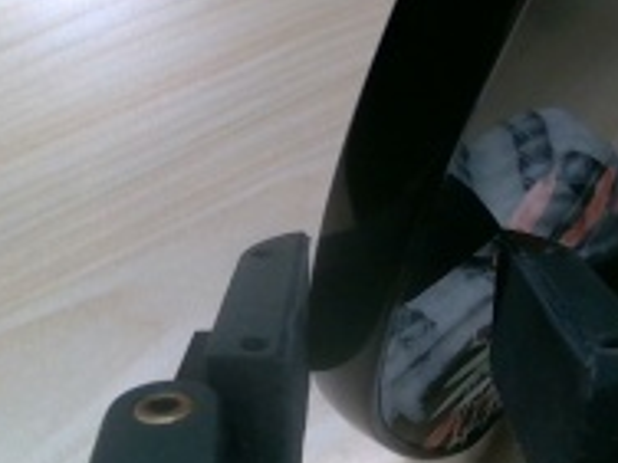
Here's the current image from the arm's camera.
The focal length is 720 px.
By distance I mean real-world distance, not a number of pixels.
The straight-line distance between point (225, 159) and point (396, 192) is 17.2 centimeters.
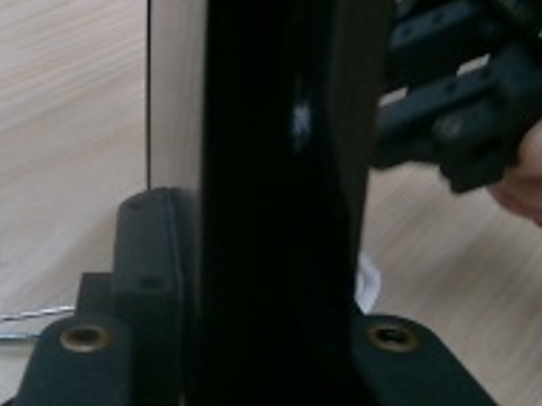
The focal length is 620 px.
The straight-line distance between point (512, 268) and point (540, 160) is 14.5 centimeters.
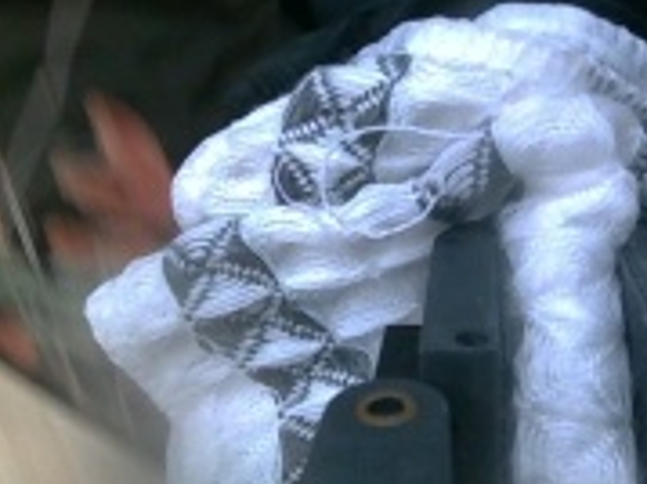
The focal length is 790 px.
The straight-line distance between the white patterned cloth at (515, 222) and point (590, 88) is 2.1 centimeters.
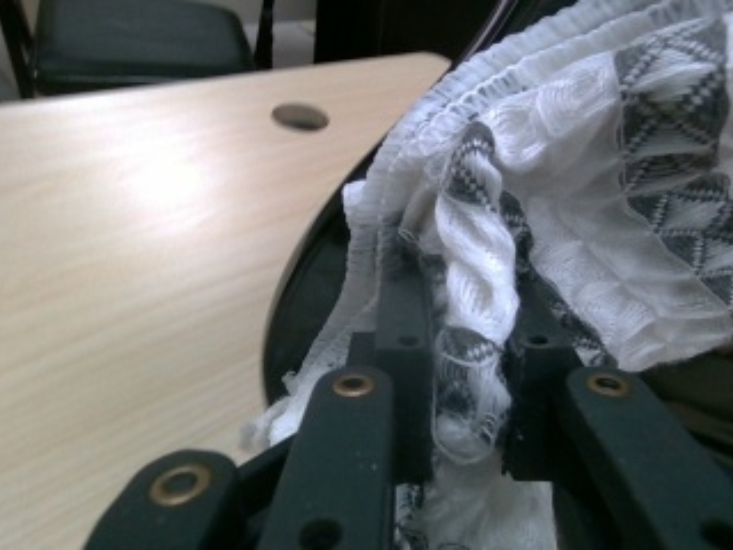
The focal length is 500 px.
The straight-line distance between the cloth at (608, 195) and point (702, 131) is 1.9 centimeters.
